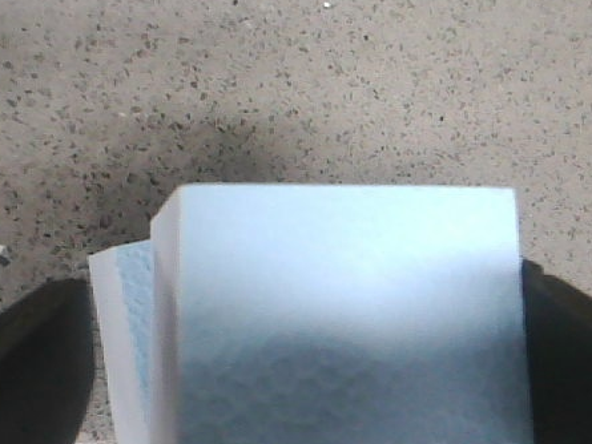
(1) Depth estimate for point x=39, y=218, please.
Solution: 20.6 cm
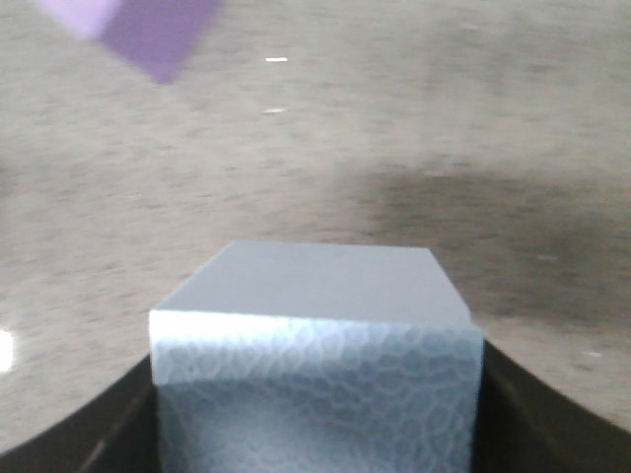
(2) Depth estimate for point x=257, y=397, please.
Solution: 8.9 cm
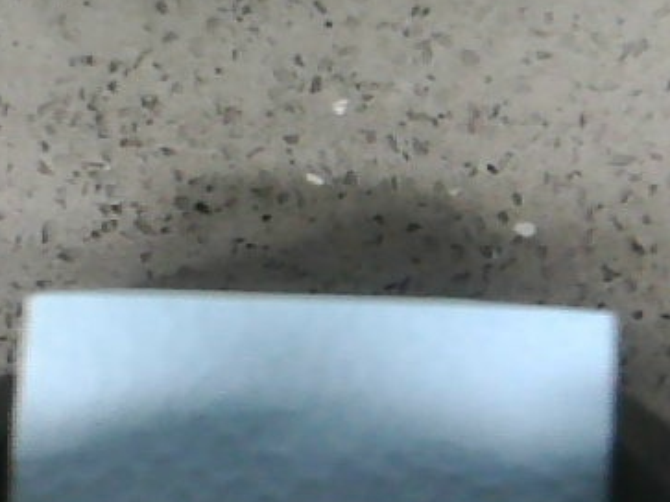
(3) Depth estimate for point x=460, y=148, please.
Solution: 15.6 cm
